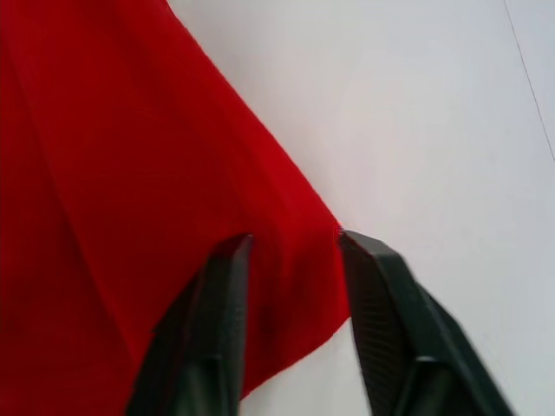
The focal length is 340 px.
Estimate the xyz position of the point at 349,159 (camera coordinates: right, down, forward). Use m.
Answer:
(0.026, -0.017, 0.123)

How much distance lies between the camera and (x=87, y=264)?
0.289ft

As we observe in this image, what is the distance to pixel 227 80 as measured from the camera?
112mm

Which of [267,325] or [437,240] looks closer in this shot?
[267,325]

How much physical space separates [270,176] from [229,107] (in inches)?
1.00

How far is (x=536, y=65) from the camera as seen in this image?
173mm

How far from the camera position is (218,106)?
4.11 inches

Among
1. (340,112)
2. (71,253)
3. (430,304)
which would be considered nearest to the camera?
(430,304)

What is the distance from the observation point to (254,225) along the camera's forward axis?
0.319ft

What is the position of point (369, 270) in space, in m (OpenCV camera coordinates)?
(0.020, 0.014, 0.073)

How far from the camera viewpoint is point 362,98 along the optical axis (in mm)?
133

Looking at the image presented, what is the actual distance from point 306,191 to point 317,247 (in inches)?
0.71

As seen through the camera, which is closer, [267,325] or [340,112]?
[267,325]

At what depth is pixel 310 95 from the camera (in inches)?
4.89

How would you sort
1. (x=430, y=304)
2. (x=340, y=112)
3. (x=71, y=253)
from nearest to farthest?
(x=430, y=304)
(x=71, y=253)
(x=340, y=112)

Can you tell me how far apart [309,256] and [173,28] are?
0.082 meters

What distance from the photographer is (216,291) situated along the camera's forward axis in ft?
0.216

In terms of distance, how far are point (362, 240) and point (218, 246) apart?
0.118 ft

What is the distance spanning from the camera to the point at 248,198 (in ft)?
0.323

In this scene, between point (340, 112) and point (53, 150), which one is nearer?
point (53, 150)

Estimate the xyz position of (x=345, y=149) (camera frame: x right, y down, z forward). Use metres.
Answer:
(0.025, -0.020, 0.124)

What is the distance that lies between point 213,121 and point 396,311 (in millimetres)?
73

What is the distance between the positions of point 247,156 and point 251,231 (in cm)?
2.3
